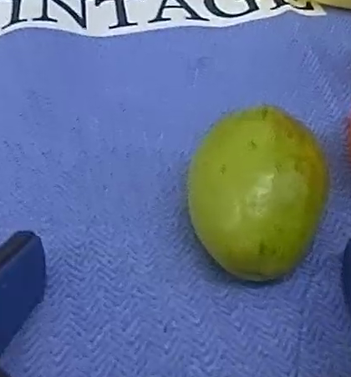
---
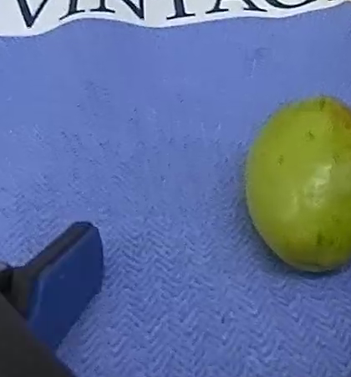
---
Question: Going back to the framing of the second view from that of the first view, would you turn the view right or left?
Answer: left

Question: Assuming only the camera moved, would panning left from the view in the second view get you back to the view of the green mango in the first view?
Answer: no

